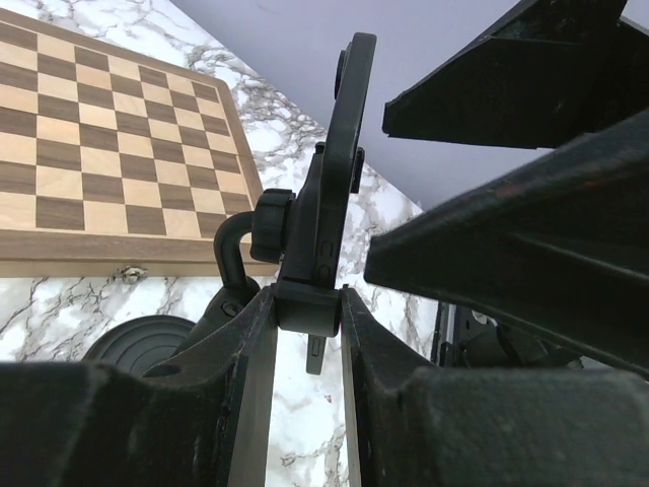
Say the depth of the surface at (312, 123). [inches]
25.5 in.
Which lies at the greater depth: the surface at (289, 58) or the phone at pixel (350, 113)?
The surface at (289, 58).
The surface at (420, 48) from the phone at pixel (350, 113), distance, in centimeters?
56.5 cm.
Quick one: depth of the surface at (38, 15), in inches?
17.1 in.
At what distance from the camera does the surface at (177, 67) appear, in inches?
19.1 in.
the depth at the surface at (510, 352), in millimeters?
454 mm.
